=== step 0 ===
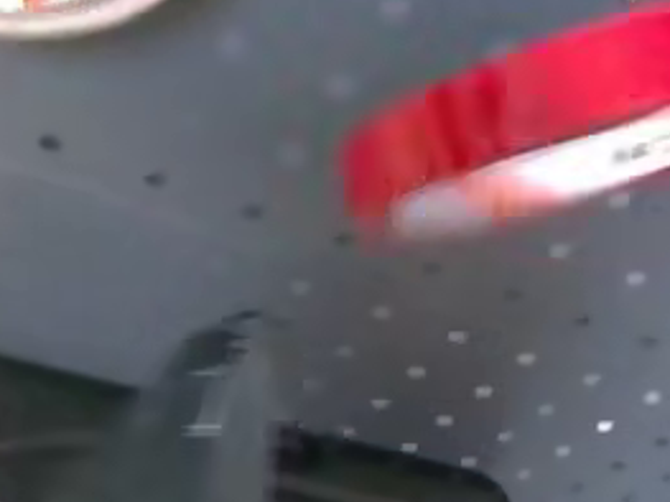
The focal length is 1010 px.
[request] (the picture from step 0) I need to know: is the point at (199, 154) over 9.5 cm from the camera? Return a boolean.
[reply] true
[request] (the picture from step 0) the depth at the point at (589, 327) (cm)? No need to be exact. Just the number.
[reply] 28
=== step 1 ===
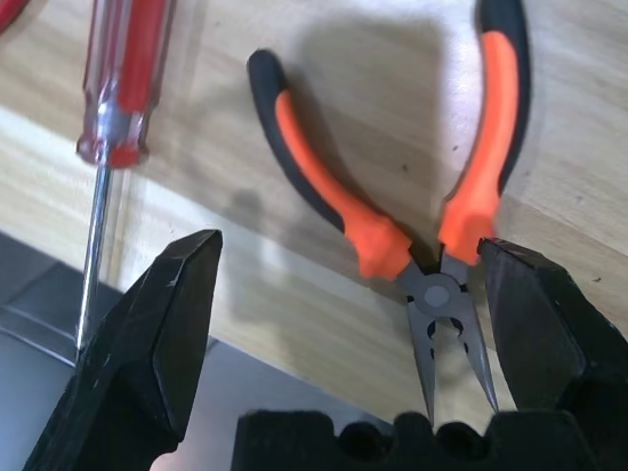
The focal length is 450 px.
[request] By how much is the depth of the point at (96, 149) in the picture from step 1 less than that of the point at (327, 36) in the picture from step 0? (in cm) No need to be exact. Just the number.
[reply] 4
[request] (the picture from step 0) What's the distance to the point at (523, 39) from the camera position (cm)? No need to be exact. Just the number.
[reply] 20
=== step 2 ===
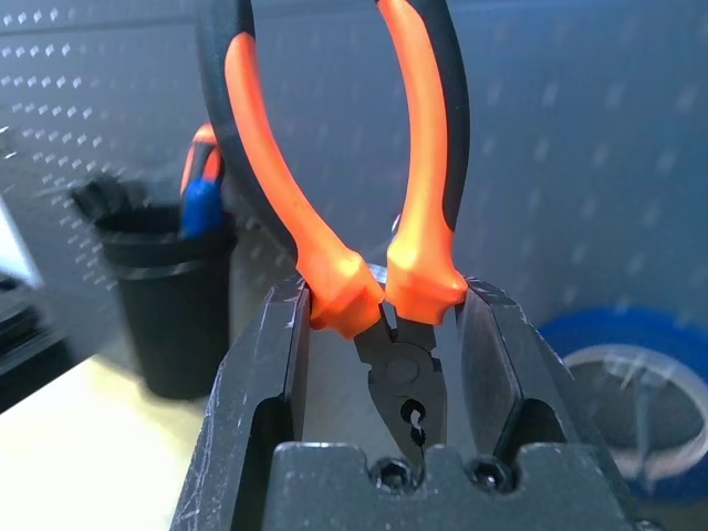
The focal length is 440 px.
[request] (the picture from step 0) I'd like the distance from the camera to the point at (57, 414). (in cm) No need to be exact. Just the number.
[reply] 31
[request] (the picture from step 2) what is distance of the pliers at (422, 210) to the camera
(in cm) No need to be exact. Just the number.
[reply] 10
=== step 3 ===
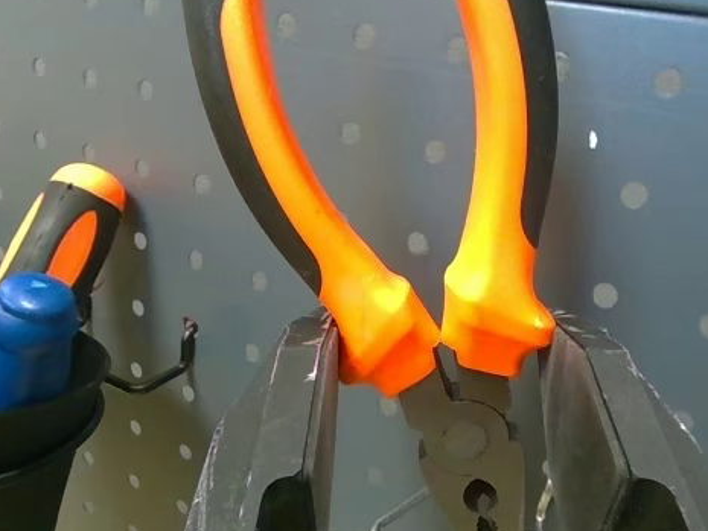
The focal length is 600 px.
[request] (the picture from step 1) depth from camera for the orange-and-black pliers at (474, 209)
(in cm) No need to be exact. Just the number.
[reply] 15
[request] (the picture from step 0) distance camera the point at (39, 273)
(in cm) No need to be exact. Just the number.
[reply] 28
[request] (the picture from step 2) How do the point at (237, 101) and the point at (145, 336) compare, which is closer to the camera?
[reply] point at (237, 101)
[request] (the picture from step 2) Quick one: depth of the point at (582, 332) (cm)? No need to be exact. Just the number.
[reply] 22
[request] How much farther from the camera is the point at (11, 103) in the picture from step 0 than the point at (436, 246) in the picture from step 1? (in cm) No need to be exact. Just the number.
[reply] 5
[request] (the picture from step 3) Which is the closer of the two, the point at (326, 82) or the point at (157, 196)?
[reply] point at (326, 82)
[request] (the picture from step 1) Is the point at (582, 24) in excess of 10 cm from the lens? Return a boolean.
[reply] true
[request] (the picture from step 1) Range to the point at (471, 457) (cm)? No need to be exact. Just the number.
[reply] 6
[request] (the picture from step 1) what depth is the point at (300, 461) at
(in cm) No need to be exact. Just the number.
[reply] 6
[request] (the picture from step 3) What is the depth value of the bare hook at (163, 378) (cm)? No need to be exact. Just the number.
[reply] 20
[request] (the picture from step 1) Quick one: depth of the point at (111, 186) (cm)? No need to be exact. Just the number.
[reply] 18
